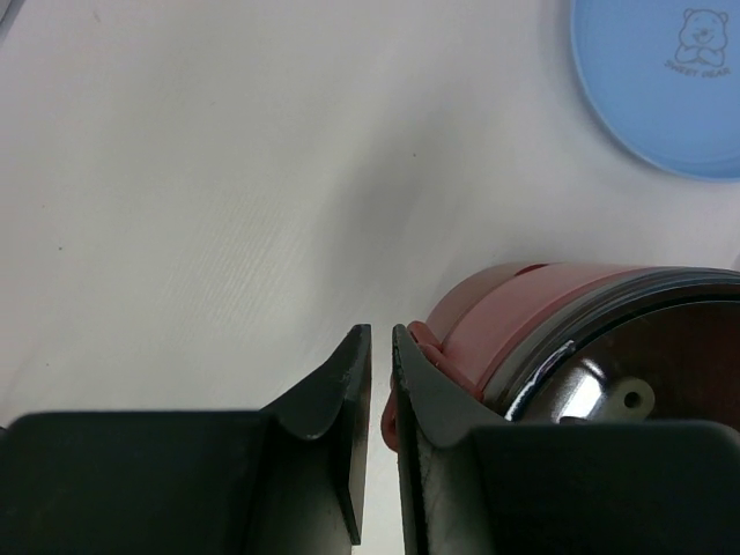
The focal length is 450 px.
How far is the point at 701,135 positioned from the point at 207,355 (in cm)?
36.4

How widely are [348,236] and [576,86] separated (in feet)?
0.602

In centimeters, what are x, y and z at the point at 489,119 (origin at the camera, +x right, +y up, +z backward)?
(7.6, 10.6, -30.1)

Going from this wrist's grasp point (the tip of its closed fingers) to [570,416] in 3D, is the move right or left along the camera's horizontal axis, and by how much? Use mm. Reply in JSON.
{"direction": "right", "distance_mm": 59}

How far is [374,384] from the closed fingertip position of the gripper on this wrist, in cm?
16.9

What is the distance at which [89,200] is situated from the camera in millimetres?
297

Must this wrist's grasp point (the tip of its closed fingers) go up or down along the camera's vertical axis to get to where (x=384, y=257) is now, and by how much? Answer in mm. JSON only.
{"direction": "up", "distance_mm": 33}

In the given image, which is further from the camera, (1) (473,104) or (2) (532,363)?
(1) (473,104)

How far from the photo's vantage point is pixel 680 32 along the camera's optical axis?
11.69 inches

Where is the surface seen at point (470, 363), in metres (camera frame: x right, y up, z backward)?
(0.032, -0.029, -0.153)

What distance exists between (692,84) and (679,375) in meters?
0.251

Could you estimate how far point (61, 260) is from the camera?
0.980ft

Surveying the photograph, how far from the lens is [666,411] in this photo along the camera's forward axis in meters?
0.146

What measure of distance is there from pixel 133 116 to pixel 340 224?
15.4 cm

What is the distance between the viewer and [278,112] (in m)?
0.297

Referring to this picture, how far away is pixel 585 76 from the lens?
11.53 inches

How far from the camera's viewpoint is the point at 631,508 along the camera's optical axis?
0.097 feet

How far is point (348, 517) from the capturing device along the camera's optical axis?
0.271ft

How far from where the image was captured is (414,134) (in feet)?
0.985

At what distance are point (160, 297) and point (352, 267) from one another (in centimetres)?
13.0

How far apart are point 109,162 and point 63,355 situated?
0.134m

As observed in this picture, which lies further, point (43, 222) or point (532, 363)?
point (43, 222)

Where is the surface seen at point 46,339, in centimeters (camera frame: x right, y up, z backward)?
(-22.2, -4.1, -30.1)

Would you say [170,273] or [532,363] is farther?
[170,273]

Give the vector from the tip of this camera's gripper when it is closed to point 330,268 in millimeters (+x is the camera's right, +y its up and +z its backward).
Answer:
(-32, 26, -154)
